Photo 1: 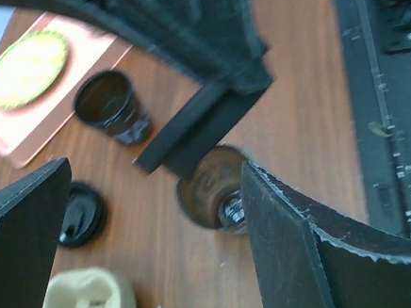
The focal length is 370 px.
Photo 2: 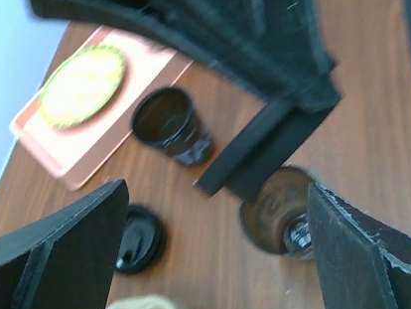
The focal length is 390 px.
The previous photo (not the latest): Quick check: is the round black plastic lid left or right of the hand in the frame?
Left.
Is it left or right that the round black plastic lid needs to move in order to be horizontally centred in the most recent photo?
Right.
